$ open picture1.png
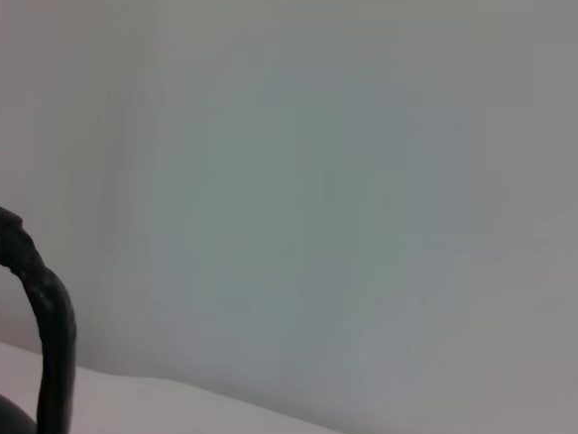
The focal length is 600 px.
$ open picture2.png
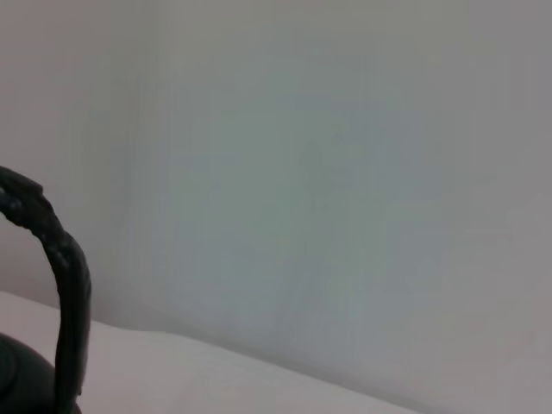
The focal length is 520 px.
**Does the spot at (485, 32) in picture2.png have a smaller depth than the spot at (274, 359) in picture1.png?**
yes

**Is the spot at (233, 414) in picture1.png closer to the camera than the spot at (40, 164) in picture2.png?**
yes

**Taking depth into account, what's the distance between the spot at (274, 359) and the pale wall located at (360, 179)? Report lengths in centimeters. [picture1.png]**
14.6 cm

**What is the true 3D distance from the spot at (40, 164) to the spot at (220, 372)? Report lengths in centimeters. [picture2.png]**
24.4 cm

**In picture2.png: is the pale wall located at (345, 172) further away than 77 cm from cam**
no

